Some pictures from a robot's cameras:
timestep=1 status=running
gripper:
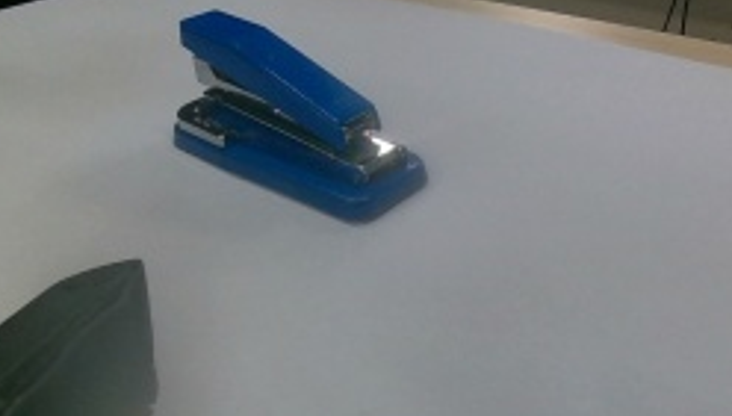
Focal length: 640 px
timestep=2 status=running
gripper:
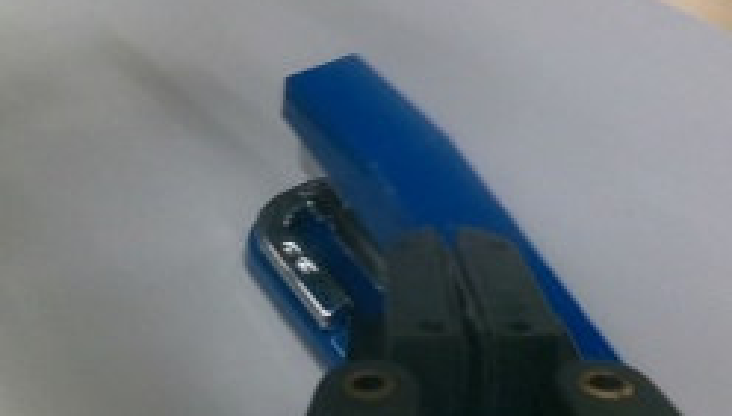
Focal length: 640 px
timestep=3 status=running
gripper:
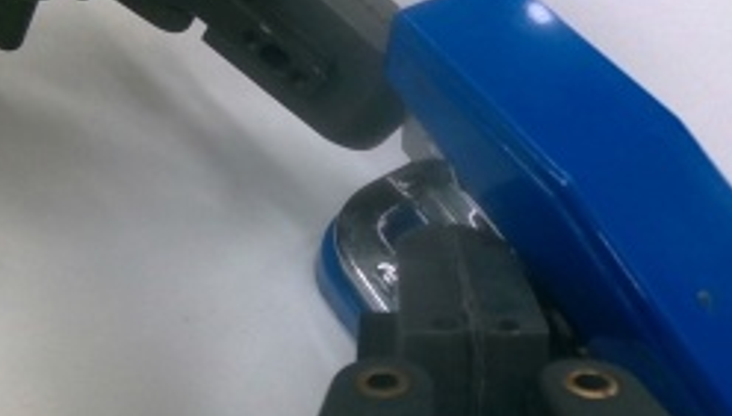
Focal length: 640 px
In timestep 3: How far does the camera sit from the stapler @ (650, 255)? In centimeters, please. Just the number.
7.9

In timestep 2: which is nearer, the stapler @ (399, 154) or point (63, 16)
stapler @ (399, 154)

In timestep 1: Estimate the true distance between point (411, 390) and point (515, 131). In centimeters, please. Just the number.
17.4

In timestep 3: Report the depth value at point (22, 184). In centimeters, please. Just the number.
15.7

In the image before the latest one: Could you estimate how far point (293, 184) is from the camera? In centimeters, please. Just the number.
22.3

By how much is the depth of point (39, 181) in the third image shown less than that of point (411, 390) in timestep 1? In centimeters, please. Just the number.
3.2

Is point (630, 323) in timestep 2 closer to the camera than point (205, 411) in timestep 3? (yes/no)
No.

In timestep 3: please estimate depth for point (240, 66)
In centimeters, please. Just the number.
12.1

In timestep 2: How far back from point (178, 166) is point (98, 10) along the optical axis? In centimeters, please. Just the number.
7.8

